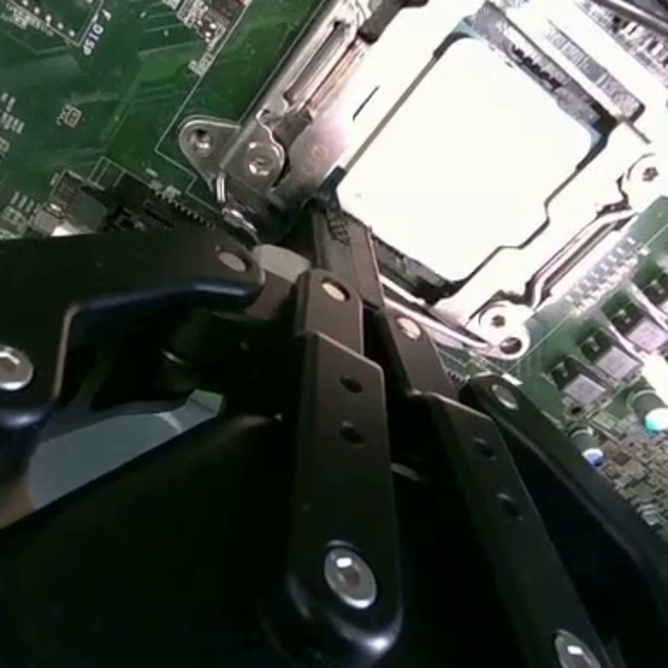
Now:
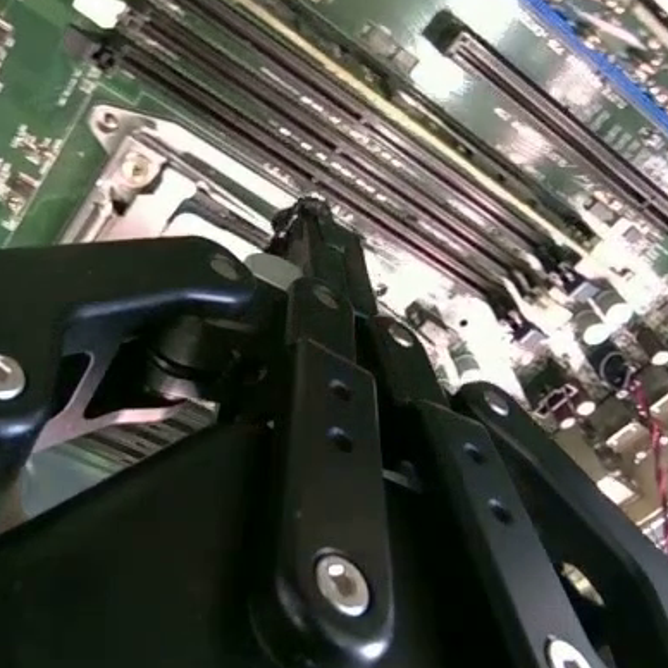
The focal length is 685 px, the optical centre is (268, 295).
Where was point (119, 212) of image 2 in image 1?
[366, 39]
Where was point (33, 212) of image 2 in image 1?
[234, 47]
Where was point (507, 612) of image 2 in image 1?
on the gripper
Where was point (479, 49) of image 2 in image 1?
out of view
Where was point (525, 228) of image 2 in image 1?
out of view
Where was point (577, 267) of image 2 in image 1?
out of view
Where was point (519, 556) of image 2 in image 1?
on the gripper
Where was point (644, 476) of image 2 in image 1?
out of view
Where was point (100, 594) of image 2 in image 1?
on the gripper
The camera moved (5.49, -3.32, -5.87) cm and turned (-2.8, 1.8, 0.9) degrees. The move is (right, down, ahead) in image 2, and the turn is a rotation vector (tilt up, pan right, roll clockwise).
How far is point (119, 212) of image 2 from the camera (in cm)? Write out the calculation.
Match in image 1: (366, 39)
Lens distortion: small
With the camera's turn undone = (366, 39) rotated by (2.8, -1.8, -0.9) degrees = (341, 0)
Shift in x = 341 - 119 = 222 px
Pixels from centre = 341 - 268 = 73 px
Depth = (focal length * move right - pixels from centre * move ahead) / shift = (685 * 5.49 - 73 * (-5.87)) / 222 = (3760.65 - (-428.51)) / 222 = 4189.16 / 222 = 18.9 cm
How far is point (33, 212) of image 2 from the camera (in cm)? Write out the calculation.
Match in image 1: (234, 47)
Lens distortion: small
With the camera's turn undone = (234, 47) rotated by (2.8, -1.8, -0.9) degrees = (207, 9)
Shift in y = 9 - 212 = -203 px
Pixels from centre = 9 - 295 = -286 px
Depth = (focal length * move down - pixels from centre * move ahead) / shift = (685 * (-3.32) - (-286) * (-5.87)) / (-203) = (-2274.2 - 1678.82) / (-203) = -3953.02 / (-203) = 19.5 cm
